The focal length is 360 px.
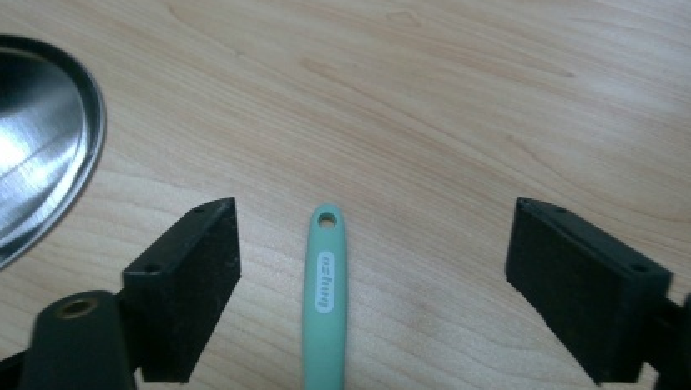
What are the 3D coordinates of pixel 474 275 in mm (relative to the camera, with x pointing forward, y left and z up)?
(156, -56, -35)

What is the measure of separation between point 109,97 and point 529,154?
0.218m

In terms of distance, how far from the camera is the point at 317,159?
0.579 ft

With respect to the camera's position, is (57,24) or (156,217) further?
(57,24)

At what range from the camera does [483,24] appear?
21.9 cm

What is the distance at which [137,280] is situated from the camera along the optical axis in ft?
0.207

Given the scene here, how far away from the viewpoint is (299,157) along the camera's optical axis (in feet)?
0.580

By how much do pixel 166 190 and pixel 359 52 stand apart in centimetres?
12.7

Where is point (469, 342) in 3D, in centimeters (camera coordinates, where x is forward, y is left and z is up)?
(14.5, -5.0, -5.9)

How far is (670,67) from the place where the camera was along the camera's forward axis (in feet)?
0.689

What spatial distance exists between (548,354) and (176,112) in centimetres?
20.2

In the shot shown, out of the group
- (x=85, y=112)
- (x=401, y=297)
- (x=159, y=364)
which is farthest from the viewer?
(x=85, y=112)

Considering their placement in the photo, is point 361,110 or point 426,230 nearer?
point 426,230

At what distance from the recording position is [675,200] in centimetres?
17.5

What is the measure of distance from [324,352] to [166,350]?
78 mm

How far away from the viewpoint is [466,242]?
0.533 ft

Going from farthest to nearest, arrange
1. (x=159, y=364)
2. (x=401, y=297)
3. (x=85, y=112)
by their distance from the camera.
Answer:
(x=85, y=112) > (x=401, y=297) > (x=159, y=364)

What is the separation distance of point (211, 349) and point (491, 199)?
0.138 m

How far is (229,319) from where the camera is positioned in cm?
14.5

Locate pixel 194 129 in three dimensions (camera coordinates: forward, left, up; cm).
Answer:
(18.1, 7.6, 3.3)

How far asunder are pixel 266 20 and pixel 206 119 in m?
0.075

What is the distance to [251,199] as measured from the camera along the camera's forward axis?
0.167 metres

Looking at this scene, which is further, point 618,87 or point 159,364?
point 618,87
